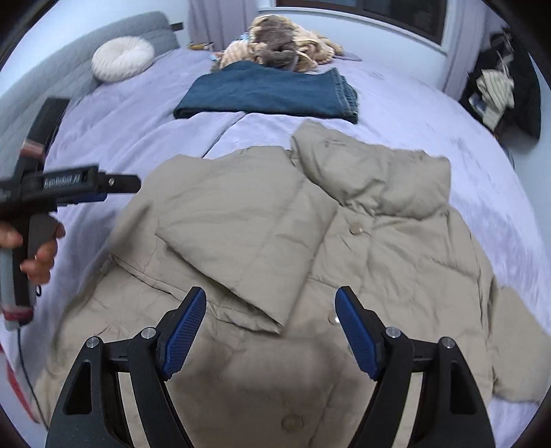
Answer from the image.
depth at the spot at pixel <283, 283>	168 mm
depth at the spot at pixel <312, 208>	208 mm
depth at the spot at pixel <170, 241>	197 mm
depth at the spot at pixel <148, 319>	159 mm
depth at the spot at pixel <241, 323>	163 mm
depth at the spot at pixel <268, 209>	209 mm
